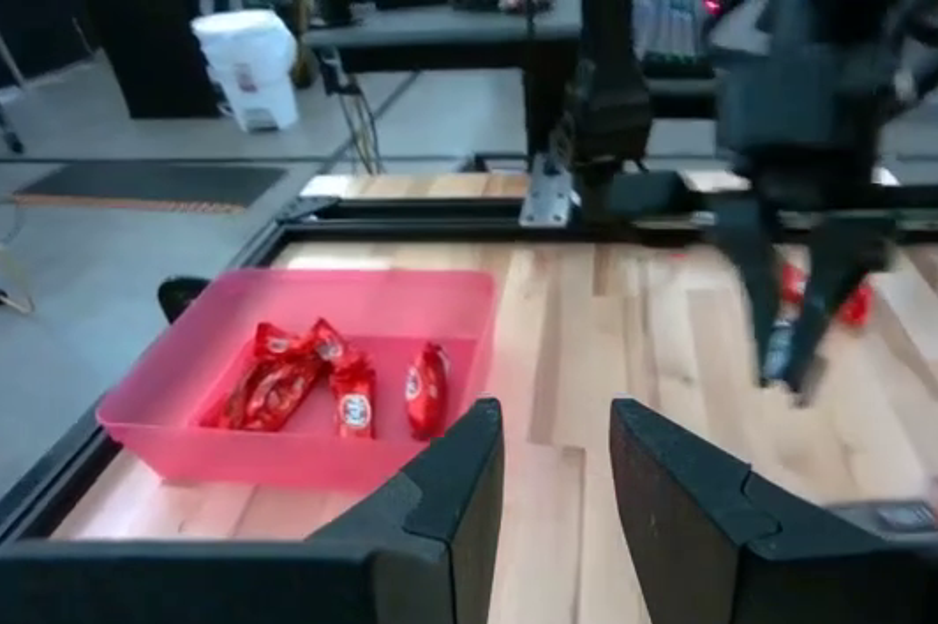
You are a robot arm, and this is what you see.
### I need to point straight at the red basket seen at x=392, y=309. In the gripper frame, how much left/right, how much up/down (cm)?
Left: 11 cm, then down: 11 cm

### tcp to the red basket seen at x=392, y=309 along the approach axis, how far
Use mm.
~386 mm

